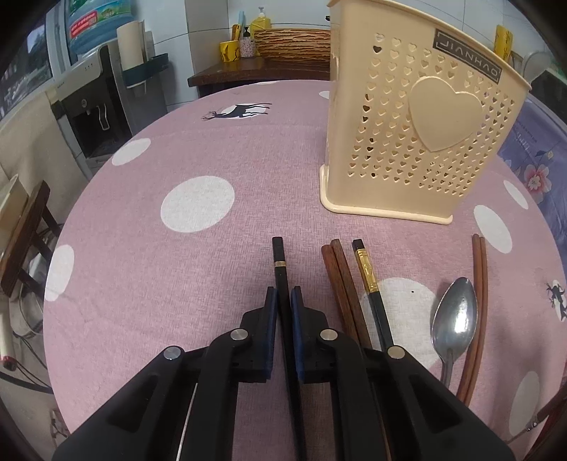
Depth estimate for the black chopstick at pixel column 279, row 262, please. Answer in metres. roughly 0.139 m
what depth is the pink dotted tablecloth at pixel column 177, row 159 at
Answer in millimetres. roughly 221 mm
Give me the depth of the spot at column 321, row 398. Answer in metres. roughly 0.094 m
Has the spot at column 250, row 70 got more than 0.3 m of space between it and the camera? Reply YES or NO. YES
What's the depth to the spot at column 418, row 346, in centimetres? roughly 10.6 cm
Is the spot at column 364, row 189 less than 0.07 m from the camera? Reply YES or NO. NO
